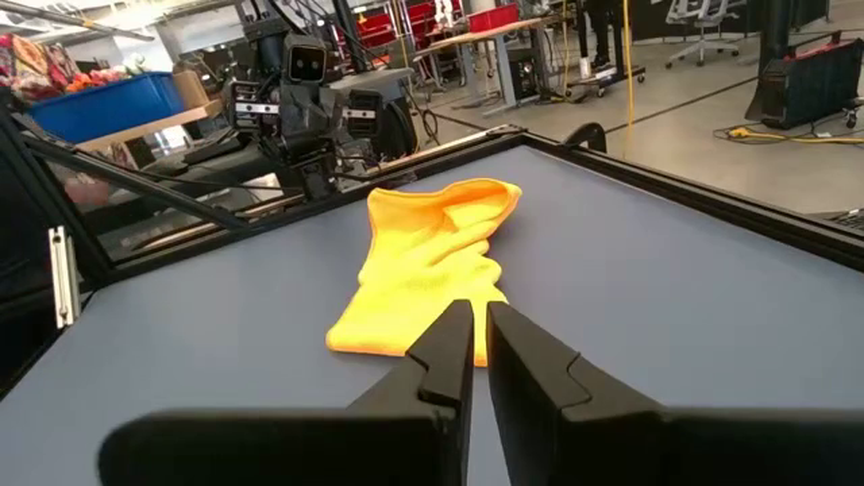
In the pointing direction, the distance still to close between the jaws and the cloth @ (392, 317) is 24.6 cm.
The arm's lateral step to align the jaws with the cloth @ (392, 317) is 4.8 cm left.
